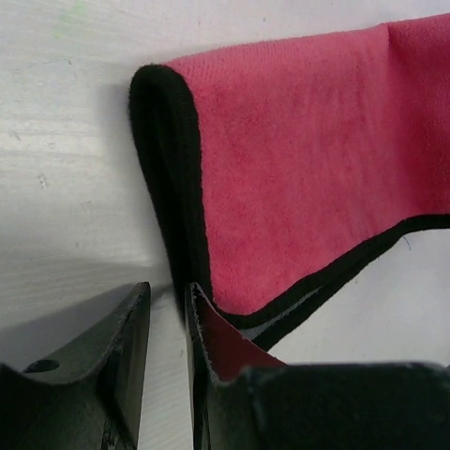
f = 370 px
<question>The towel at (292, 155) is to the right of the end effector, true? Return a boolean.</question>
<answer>True</answer>
